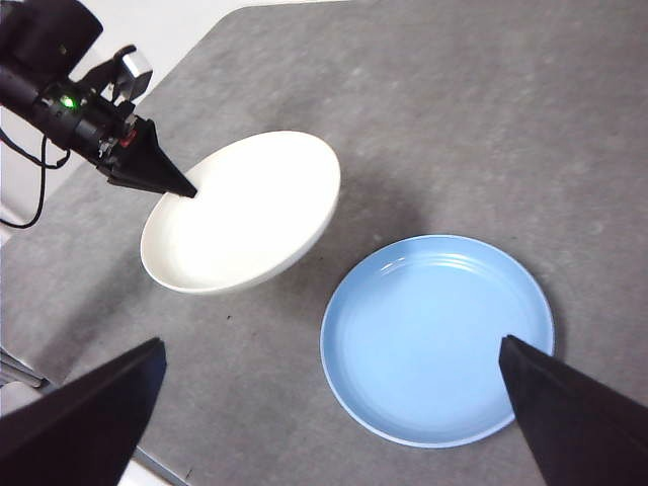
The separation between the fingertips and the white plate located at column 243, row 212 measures 34 cm.
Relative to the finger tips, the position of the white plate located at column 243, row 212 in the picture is higher.
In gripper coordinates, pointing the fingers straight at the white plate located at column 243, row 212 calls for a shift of 9 cm left and 6 cm down.
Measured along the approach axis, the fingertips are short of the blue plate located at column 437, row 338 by 25 cm.
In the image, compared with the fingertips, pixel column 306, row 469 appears lower.
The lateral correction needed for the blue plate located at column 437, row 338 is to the right.
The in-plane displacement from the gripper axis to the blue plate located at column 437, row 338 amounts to 9 cm right and 16 cm down.
